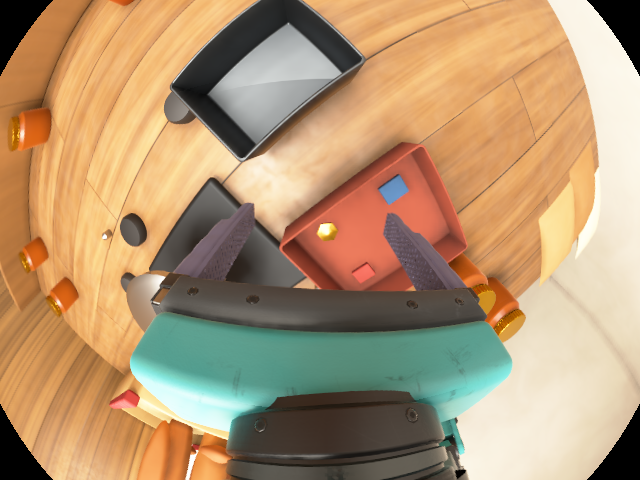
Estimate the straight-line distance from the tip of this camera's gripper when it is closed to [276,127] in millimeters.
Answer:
97

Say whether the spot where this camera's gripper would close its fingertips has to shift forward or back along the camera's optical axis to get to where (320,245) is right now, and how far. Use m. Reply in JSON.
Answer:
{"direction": "forward", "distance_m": 0.127}

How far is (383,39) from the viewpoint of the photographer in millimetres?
196

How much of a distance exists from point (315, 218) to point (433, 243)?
21.8cm

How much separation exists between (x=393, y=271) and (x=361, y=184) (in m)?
0.187

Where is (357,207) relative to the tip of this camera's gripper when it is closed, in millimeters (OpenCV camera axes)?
(53, -26, 100)

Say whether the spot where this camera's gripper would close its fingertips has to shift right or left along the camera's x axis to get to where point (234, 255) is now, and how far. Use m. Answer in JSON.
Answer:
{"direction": "left", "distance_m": 0.064}

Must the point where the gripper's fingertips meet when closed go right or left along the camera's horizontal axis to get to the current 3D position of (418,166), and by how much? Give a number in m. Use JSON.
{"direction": "right", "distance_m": 0.140}

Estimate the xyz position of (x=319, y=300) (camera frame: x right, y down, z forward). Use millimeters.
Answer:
(0, 21, 74)

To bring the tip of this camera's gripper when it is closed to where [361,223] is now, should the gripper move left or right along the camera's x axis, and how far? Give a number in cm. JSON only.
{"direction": "right", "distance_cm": 6.1}

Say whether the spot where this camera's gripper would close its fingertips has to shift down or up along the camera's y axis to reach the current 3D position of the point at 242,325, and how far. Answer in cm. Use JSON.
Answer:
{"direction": "down", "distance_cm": 4.8}

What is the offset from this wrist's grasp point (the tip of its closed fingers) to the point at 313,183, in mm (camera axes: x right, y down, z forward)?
(-10, -58, 87)

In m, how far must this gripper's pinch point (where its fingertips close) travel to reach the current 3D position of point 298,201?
0.109

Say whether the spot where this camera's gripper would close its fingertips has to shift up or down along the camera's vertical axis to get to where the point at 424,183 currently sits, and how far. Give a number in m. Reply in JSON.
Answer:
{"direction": "up", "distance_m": 0.064}

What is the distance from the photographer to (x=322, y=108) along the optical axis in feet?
0.809

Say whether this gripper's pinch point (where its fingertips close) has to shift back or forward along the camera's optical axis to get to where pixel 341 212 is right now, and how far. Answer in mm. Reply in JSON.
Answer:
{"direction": "forward", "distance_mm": 103}

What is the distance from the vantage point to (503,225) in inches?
12.93

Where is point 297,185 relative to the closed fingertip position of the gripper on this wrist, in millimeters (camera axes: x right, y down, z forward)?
(-32, -55, 88)

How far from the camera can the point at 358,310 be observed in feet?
0.233

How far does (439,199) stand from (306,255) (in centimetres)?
21.9
